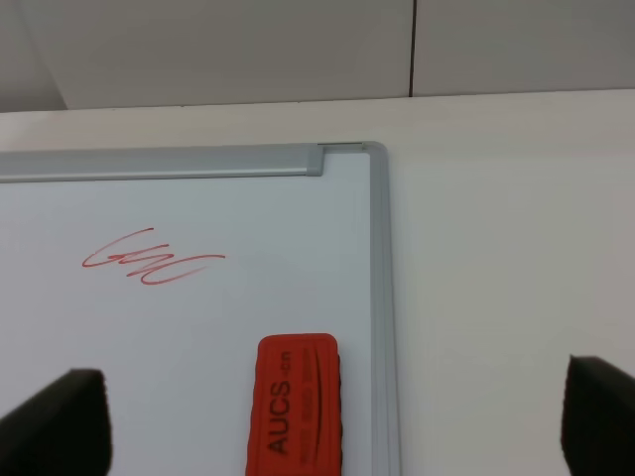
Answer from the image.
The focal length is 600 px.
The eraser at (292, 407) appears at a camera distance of 14.8 in.
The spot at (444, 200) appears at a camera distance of 21.0 in.
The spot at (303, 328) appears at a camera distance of 17.6 in.
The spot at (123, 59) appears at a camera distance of 25.2 in.
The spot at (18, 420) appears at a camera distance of 3.8 in.
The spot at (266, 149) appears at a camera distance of 23.4 in.
